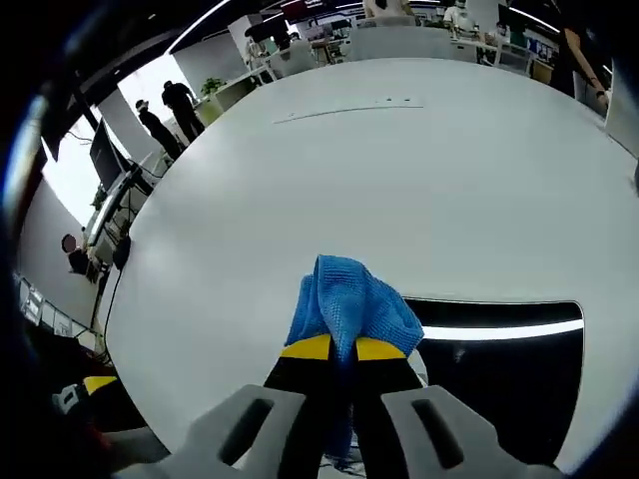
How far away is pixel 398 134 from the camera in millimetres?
246

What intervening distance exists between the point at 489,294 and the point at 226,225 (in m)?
0.280

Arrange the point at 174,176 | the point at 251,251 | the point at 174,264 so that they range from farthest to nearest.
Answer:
the point at 174,176 → the point at 174,264 → the point at 251,251

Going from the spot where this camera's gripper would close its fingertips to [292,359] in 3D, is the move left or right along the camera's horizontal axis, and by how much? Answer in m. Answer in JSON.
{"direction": "left", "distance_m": 0.028}

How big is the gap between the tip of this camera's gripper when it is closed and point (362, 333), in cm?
2.5

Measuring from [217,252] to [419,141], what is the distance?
0.282 meters

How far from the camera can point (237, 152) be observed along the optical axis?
359mm

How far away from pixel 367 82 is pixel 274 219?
0.464 meters

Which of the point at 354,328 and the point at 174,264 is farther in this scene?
the point at 174,264

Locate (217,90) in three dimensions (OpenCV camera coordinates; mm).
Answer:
(-2143, -2898, 2764)

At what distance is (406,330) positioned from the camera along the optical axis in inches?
4.01

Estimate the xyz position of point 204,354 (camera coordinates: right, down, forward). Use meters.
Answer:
(-0.120, 0.107, 0.153)

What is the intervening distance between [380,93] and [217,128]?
54.6 cm

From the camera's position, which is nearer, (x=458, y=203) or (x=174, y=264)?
(x=458, y=203)

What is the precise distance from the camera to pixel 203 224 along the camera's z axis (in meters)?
0.259

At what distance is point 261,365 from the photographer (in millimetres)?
137

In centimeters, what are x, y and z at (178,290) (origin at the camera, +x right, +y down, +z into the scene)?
(-18.8, 6.0, 20.6)

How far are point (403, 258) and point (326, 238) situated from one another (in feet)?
0.227

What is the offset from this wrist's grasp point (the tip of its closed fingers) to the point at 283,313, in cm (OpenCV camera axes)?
(-4.9, 0.1, 3.0)

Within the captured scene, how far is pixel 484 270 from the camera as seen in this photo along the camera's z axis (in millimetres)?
127

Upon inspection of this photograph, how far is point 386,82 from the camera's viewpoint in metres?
0.394

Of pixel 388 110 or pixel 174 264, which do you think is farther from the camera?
pixel 388 110

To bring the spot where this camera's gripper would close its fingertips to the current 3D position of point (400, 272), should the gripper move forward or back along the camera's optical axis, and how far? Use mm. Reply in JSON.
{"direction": "forward", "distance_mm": 20}

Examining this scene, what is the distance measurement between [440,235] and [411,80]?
47.1cm

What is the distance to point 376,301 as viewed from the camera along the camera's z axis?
0.362 feet

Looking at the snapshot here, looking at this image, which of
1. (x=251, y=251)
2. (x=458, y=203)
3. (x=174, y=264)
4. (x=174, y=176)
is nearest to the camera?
(x=458, y=203)

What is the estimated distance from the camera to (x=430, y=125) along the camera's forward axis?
0.797 ft
